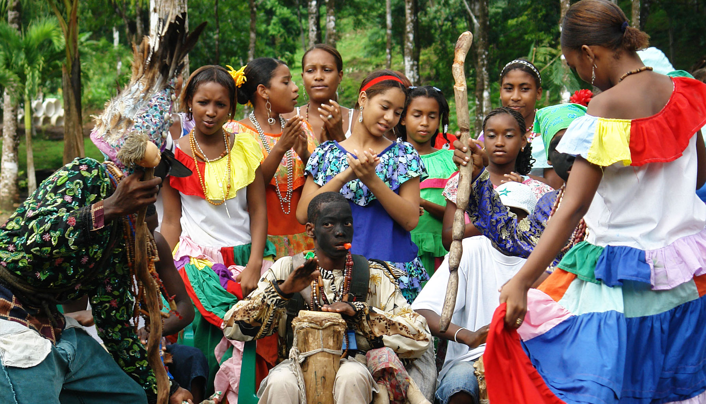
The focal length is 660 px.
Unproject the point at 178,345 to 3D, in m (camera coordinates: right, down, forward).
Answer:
(-1.11, 0.91, 4.21)

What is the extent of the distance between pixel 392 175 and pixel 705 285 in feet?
6.95

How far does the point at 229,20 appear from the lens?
19500 millimetres

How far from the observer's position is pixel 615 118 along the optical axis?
2738 millimetres

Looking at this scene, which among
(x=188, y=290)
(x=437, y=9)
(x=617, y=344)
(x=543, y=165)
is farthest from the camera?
(x=437, y=9)

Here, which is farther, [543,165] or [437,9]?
[437,9]

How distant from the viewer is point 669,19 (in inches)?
644

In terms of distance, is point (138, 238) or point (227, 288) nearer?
point (138, 238)

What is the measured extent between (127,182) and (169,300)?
949mm

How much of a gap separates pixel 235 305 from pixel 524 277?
5.67 feet

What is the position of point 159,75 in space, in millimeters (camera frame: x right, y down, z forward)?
(-957, -626, 3283)

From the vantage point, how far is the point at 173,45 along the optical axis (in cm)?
332

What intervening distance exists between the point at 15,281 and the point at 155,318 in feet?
2.11

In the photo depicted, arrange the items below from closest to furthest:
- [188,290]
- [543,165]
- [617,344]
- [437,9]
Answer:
[617,344]
[188,290]
[543,165]
[437,9]

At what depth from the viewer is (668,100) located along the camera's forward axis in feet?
9.14

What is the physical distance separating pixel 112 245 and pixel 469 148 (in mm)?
1832

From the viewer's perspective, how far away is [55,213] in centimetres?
299

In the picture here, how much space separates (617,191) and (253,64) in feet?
11.7

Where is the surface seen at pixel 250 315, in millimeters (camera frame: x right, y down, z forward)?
(-561, 619, 3646)

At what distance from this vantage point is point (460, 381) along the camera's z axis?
12.6 ft

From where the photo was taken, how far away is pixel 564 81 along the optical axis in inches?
346

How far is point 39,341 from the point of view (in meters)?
2.98
